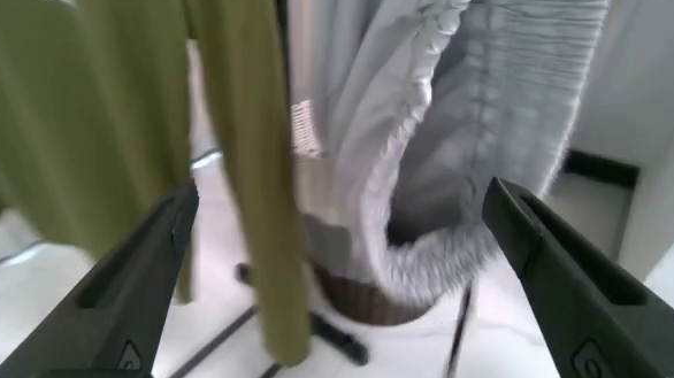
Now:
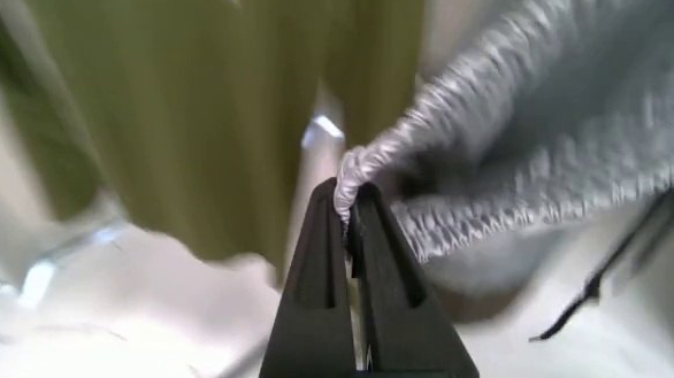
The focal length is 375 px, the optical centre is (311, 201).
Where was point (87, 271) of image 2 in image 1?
out of view
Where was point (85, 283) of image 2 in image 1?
out of view
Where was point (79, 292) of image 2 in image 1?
out of view
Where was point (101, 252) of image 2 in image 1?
[15, 274]
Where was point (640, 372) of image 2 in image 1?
[537, 355]
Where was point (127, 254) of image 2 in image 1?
[44, 275]
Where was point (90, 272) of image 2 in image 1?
[0, 297]
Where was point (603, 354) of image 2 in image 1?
[508, 342]
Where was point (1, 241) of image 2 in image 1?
out of view
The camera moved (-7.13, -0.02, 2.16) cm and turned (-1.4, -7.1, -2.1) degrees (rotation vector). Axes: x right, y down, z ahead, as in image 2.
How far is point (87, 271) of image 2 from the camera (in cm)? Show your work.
Same point in image 1: out of view, so can't triangulate
Depth ≈ 101.1 cm
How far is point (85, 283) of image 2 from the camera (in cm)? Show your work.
Same point in image 1: out of view, so can't triangulate
Depth ≈ 97.9 cm
